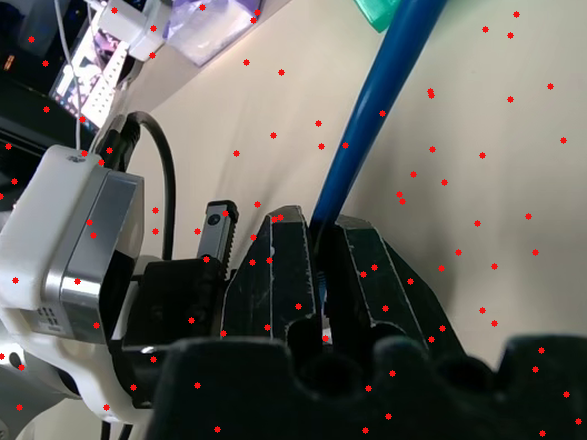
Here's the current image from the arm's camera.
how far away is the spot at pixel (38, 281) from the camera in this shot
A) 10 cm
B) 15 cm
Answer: A) 10 cm
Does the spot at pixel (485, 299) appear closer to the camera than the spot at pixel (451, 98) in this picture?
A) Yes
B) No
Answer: A) Yes
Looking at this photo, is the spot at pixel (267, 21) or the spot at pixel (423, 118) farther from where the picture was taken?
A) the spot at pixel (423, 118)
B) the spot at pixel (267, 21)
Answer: B) the spot at pixel (267, 21)
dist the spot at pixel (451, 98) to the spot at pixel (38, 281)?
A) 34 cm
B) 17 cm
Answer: B) 17 cm
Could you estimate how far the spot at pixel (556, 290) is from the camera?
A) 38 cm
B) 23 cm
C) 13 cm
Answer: C) 13 cm
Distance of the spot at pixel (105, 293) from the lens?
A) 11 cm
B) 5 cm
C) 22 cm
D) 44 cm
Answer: A) 11 cm
